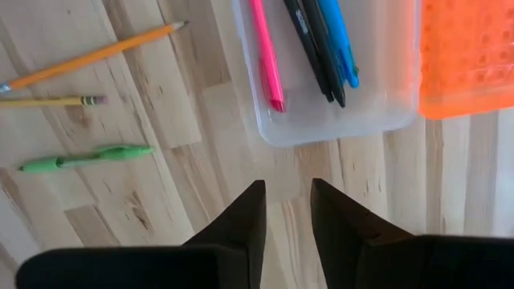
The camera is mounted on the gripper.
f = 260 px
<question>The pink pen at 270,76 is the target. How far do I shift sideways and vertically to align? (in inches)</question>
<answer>Left 0.2 inches, then up 1.2 inches.</answer>
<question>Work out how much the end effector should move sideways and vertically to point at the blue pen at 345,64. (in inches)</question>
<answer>Right 2.4 inches, then up 1.6 inches.</answer>
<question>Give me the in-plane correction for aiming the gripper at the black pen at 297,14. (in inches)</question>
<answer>Right 0.7 inches, then up 3.2 inches.</answer>
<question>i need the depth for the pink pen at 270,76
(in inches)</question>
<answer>9.0 inches.</answer>
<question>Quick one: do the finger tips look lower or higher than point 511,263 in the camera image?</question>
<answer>Higher.</answer>
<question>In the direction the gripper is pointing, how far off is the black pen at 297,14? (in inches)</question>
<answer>5.4 inches.</answer>
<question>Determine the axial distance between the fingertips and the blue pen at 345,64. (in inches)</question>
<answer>5.3 inches.</answer>
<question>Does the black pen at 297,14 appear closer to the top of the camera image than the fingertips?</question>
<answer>Yes.</answer>
